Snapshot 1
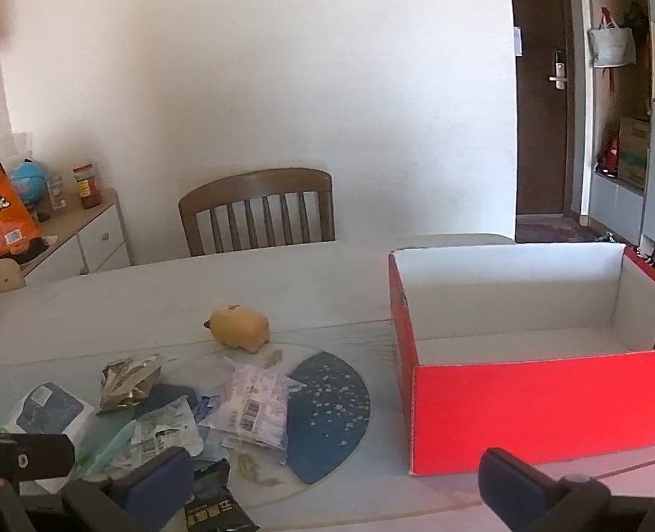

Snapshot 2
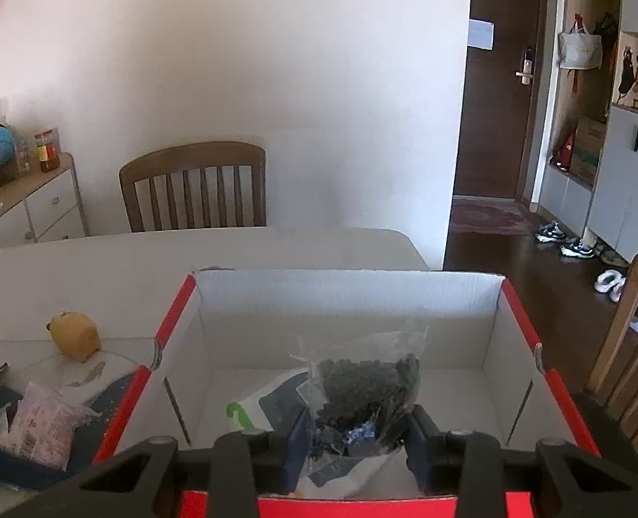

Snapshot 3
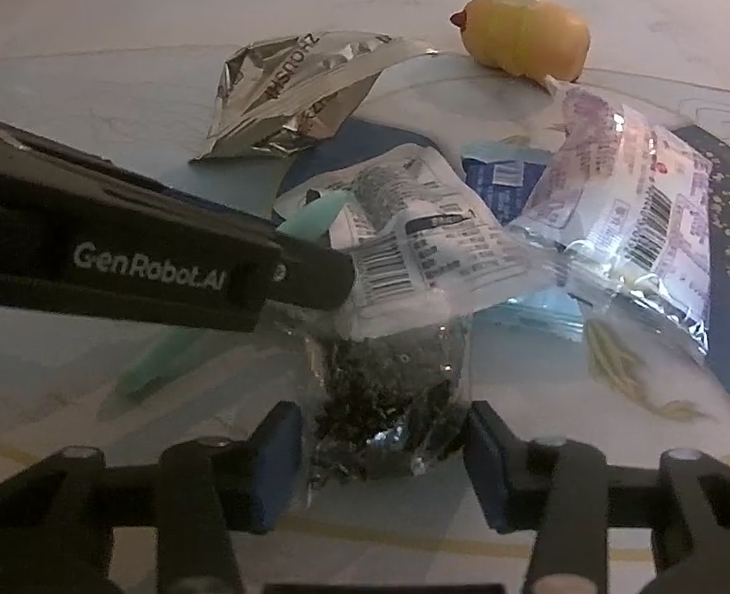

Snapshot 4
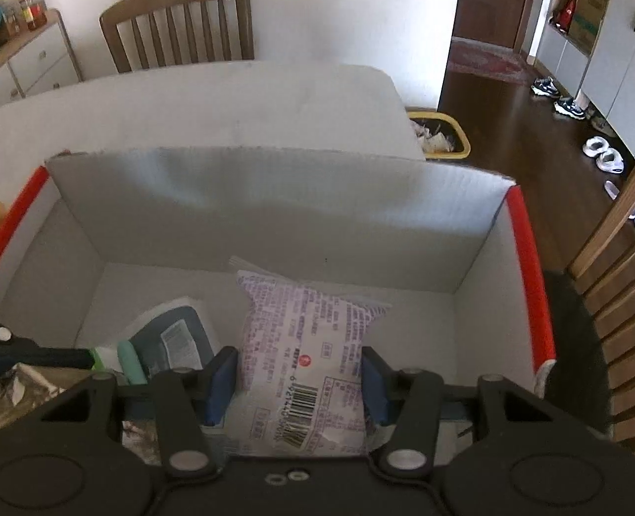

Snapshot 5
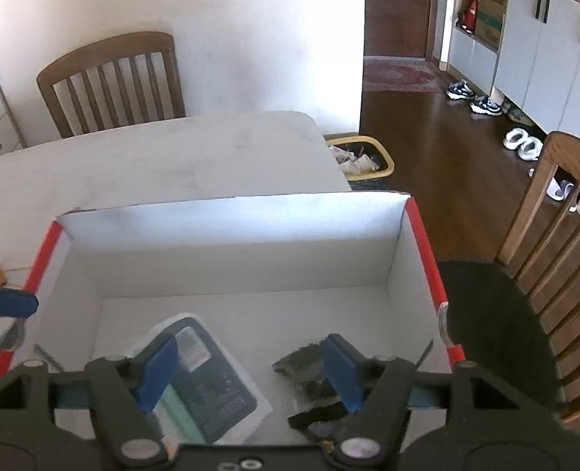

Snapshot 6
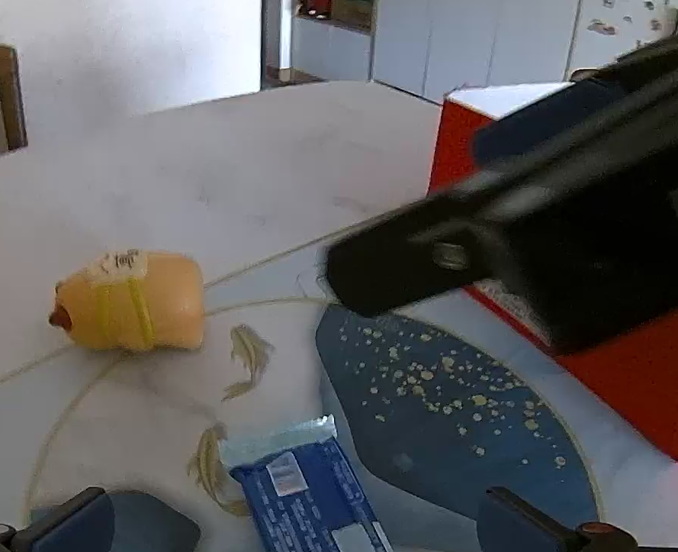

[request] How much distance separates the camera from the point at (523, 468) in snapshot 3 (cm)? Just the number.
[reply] 10.1
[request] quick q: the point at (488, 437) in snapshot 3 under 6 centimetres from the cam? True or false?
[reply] false
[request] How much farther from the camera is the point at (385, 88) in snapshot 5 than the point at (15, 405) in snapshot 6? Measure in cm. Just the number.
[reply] 204.9
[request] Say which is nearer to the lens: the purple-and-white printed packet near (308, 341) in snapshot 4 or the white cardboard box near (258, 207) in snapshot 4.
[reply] purple-and-white printed packet
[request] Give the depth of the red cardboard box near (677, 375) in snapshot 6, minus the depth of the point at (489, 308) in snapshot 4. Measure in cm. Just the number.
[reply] 5.5
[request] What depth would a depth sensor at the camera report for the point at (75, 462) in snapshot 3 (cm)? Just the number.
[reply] 8.4
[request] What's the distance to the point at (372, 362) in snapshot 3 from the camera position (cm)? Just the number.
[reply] 14.5
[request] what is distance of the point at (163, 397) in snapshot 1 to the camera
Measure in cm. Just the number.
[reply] 46.7
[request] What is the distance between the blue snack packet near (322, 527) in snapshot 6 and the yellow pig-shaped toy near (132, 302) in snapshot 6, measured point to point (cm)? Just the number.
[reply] 13.3
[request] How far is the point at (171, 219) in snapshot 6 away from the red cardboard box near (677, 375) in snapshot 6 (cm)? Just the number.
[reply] 32.2
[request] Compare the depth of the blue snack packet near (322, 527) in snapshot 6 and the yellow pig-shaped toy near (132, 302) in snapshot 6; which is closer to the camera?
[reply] blue snack packet
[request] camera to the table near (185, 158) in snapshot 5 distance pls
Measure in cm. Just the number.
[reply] 48.5
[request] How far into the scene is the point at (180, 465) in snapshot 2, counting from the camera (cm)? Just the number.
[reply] 8.4
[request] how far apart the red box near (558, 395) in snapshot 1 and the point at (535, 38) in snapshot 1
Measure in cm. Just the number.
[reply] 309.5
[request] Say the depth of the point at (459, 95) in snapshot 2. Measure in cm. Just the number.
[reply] 118.5
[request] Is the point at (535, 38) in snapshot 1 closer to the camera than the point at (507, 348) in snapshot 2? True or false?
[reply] false
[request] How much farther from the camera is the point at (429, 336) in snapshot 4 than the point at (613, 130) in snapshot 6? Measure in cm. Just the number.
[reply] 15.8
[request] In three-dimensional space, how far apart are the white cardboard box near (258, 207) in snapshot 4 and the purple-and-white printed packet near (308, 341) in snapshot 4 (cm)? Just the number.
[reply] 9.4
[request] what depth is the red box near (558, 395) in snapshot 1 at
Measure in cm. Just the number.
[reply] 29.7
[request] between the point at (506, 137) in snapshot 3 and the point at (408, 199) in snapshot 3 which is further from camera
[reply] point at (506, 137) in snapshot 3
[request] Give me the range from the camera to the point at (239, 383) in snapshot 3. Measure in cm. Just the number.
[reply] 18.9
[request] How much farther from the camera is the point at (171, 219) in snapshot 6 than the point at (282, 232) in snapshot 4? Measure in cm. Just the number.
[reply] 16.3
